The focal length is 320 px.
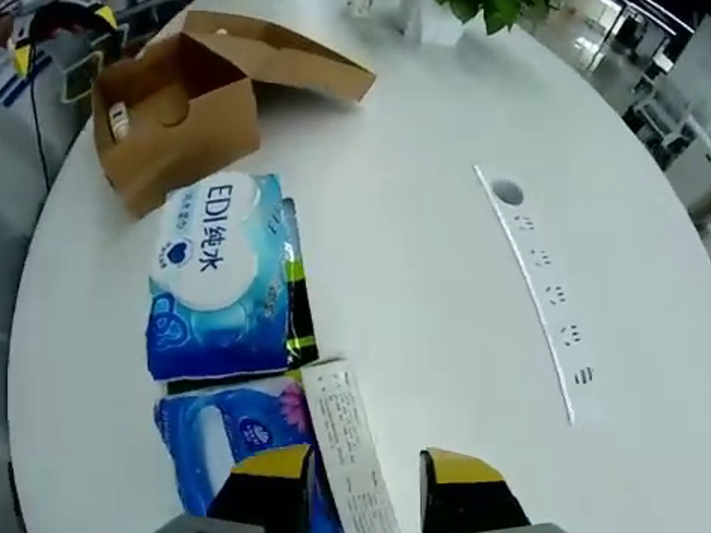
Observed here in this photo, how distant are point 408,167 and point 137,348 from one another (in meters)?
0.31

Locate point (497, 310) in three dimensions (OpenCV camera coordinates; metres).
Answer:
(0.122, 0.036, 0.253)

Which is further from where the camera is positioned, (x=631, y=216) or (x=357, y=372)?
(x=631, y=216)

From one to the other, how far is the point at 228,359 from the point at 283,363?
3.7cm

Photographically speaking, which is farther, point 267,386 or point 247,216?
point 247,216

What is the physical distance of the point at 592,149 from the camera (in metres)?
0.43

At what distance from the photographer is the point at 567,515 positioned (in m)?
0.16

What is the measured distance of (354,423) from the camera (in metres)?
0.14

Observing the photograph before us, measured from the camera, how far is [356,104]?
1.237ft

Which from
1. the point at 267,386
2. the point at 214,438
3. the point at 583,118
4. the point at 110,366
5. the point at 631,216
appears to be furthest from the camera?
the point at 583,118

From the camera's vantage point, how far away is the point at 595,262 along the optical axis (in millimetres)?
296

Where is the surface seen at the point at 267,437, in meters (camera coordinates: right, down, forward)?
(-0.047, 0.088, 0.145)

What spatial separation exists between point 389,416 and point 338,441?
7.7cm

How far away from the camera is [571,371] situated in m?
0.23

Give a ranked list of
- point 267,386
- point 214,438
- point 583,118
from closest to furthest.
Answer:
point 214,438
point 267,386
point 583,118

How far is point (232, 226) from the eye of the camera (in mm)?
191

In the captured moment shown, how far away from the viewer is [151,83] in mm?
373

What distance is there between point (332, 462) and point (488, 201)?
0.29 meters

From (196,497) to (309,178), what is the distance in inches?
11.00

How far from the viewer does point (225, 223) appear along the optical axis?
192 millimetres

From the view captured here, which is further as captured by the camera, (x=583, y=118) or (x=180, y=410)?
(x=583, y=118)

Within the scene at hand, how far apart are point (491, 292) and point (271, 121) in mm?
309

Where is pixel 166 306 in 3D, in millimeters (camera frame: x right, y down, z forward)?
(-113, 21, 165)
